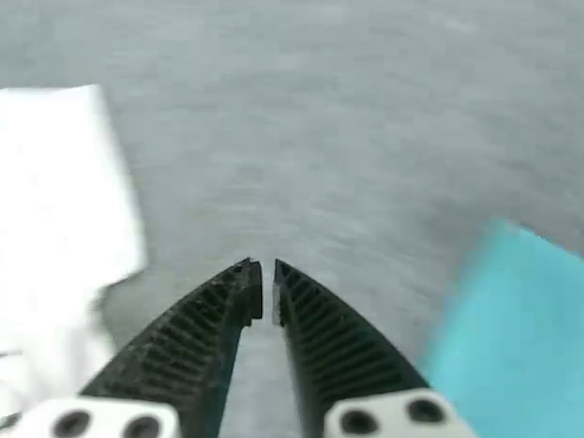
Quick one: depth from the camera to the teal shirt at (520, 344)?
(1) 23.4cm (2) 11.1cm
(1) 23.4cm
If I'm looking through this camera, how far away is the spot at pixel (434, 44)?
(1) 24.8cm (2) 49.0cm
(1) 24.8cm
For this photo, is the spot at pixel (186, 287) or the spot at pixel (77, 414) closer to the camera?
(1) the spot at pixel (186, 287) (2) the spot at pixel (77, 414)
(2) the spot at pixel (77, 414)
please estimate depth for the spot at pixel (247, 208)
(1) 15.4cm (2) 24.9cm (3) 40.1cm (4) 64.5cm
(2) 24.9cm
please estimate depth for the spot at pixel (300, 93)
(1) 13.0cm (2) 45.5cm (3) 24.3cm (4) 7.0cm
(3) 24.3cm
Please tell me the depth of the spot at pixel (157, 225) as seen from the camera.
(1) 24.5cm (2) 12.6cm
(1) 24.5cm
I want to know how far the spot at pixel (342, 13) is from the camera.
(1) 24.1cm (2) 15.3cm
(1) 24.1cm
